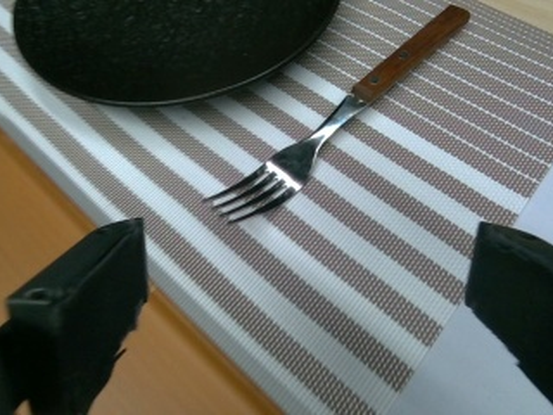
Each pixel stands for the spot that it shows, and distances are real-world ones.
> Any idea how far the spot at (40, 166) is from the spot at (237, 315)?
about 128 mm
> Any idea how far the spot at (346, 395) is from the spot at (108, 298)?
about 116 mm
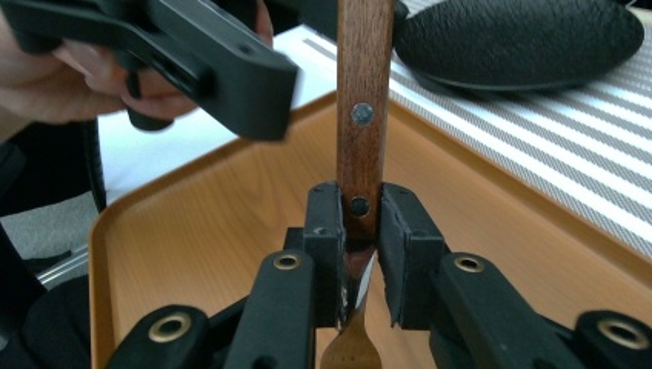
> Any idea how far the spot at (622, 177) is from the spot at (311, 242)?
about 242 mm
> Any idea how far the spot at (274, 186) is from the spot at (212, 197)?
about 52 mm
